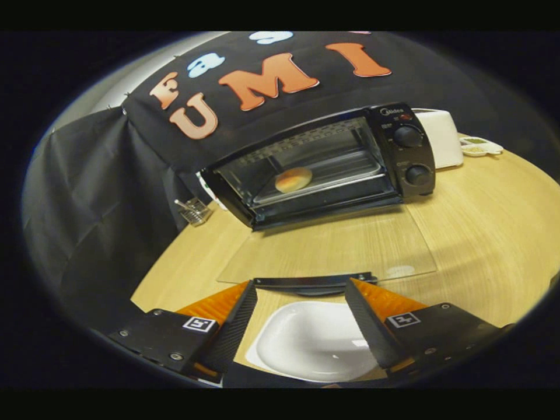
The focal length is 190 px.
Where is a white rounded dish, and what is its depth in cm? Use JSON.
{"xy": [311, 341], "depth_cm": 16.7}
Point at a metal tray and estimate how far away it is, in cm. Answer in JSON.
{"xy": [328, 175], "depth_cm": 32.2}
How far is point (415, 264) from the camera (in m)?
0.19
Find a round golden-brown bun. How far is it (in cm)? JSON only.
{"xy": [293, 179], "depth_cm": 33.6}
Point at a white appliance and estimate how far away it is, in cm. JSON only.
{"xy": [440, 137], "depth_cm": 25.8}
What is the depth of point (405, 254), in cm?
20.7
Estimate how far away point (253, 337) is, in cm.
20.0
